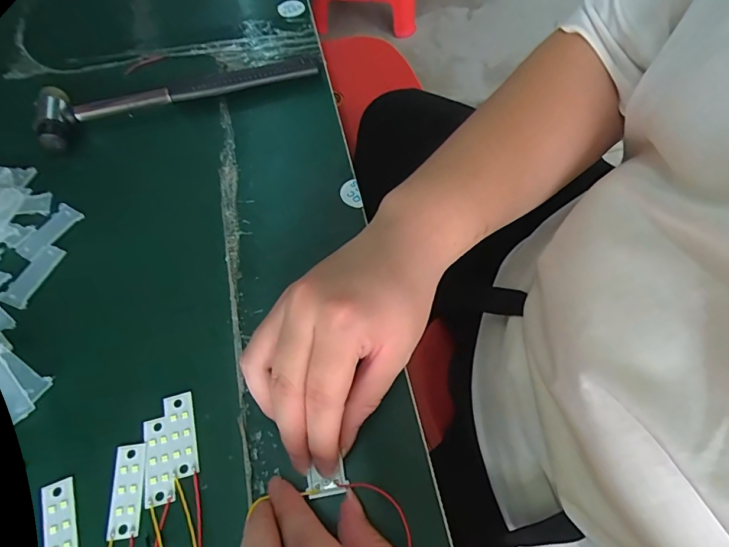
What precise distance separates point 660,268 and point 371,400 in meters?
0.158

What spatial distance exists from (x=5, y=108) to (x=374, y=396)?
1.166ft

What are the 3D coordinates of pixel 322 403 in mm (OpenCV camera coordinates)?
(-20, 62, 207)

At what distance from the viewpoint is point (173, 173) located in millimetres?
422

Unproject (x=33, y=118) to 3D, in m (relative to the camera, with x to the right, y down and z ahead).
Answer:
(-0.265, -0.124, 0.347)

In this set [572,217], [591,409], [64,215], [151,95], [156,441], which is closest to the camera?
[591,409]

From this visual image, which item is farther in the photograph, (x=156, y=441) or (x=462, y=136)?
(x=462, y=136)

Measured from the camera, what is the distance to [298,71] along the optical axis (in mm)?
380

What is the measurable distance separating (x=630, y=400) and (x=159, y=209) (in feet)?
1.391

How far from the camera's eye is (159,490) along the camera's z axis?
9.26 inches

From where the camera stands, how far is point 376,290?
0.219 meters

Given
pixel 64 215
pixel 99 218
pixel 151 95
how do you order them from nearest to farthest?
pixel 64 215 < pixel 151 95 < pixel 99 218

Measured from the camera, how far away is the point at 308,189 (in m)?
0.341

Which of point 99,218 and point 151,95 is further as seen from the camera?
point 99,218

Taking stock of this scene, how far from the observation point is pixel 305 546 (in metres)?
0.189

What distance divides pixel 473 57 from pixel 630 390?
5.465 ft

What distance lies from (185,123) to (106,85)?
0.341ft

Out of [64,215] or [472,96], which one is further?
[472,96]

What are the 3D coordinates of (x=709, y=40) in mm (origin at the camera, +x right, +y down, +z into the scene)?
(156, -105, 195)

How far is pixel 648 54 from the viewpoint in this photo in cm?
27.1

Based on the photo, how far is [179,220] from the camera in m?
0.452

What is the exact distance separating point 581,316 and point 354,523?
160mm

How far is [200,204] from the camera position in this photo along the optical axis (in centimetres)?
45.3
